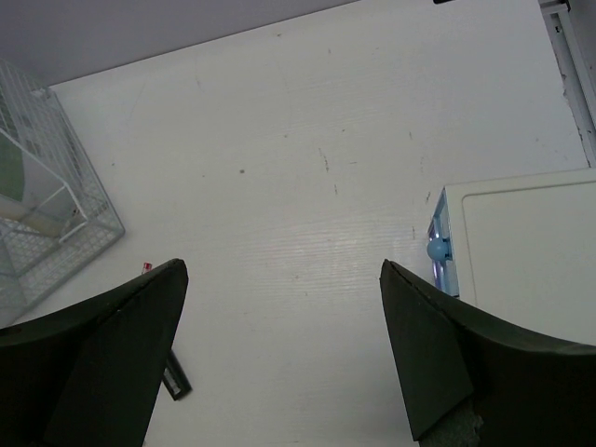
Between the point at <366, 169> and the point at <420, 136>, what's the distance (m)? 0.074m
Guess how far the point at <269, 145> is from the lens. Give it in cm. 47.7cm
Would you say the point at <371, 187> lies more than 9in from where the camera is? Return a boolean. True
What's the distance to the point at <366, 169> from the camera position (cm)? 43.8cm
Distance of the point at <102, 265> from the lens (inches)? 19.8in
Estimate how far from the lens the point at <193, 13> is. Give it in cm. 49.0cm
